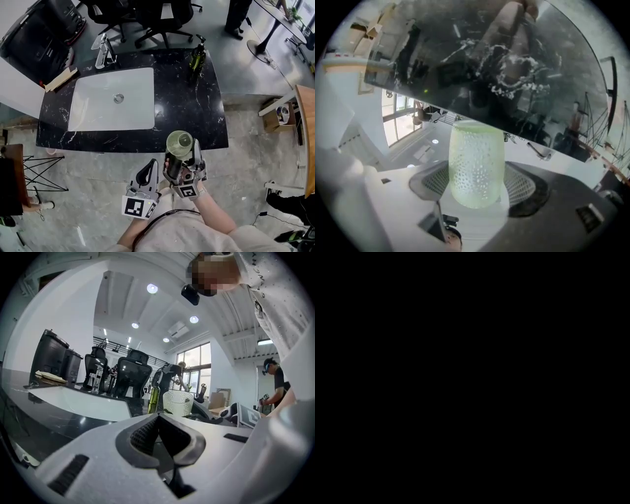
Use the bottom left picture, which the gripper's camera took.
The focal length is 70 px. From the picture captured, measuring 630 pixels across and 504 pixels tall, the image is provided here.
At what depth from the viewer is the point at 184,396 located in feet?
0.628

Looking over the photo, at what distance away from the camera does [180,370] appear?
4.641 feet
